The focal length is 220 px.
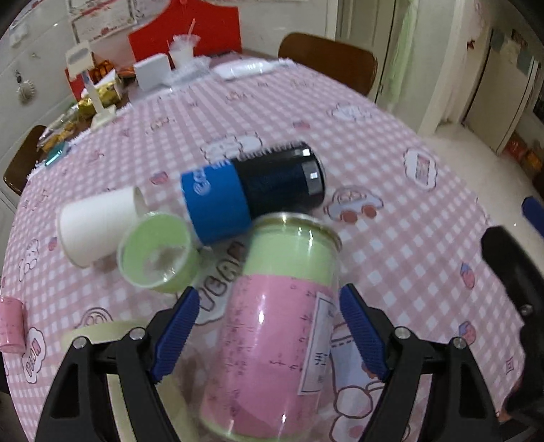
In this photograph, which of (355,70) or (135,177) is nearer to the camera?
(135,177)

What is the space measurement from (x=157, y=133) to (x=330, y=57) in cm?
57.5

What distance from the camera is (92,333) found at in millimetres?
79

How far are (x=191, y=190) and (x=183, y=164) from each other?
0.446 feet

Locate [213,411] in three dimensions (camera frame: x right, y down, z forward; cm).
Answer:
(-2.9, 9.3, 7.5)

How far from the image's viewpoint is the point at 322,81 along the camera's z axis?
0.423 meters

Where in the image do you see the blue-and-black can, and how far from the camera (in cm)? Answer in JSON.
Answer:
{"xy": [253, 195], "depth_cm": 15.7}

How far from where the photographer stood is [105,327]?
0.283 ft

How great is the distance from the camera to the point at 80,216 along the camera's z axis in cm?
14.1

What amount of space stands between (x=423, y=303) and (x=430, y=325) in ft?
0.075

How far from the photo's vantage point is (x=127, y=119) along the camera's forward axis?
36.5 centimetres

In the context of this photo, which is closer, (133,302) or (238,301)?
(238,301)

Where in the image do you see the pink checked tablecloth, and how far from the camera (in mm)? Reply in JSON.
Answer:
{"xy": [392, 170], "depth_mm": 254}

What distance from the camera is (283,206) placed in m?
0.168

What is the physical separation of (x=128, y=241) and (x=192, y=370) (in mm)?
115

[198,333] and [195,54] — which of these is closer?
[198,333]

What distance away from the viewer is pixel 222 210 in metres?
0.153

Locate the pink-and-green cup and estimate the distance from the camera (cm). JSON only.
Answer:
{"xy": [277, 334], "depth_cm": 9.4}

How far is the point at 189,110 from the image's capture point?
0.352 m

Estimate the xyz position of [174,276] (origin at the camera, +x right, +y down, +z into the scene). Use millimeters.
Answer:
(-67, 38, 138)
